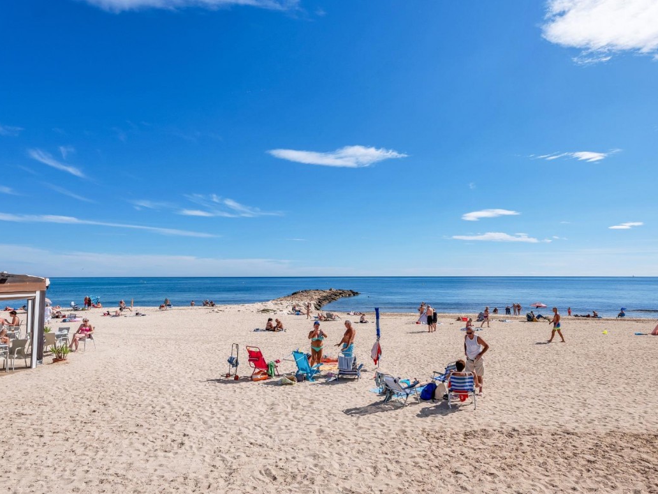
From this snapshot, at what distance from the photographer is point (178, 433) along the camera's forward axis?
733cm

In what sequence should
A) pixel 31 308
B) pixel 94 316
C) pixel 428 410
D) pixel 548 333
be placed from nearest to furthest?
pixel 428 410 → pixel 31 308 → pixel 548 333 → pixel 94 316

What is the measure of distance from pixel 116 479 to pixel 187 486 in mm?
1057

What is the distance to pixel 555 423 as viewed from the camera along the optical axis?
7204 millimetres

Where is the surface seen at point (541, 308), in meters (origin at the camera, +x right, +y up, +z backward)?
(27.91, -8.17, -50.37)

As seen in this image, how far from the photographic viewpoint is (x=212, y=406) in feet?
29.0

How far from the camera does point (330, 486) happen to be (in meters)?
5.35

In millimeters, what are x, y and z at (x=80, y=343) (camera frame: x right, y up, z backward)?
(-10509, -4139, -18078)

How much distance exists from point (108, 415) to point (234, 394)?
2568 mm

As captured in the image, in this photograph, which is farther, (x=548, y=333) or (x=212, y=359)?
(x=548, y=333)

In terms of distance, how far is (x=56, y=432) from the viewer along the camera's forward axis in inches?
294

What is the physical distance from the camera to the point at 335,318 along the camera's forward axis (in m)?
29.2

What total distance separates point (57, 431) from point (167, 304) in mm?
34597

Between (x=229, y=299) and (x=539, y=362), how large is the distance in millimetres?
62477

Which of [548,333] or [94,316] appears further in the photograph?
[94,316]

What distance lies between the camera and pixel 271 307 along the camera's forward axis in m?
37.5

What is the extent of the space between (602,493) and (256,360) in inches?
333

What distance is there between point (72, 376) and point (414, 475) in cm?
1006

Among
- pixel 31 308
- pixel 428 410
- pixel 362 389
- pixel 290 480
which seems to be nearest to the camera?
pixel 290 480

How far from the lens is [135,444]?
686 cm

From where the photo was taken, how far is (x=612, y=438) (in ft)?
21.0

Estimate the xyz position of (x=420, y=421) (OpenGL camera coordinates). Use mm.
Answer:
(1784, -3391, -7602)

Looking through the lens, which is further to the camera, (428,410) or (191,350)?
(191,350)
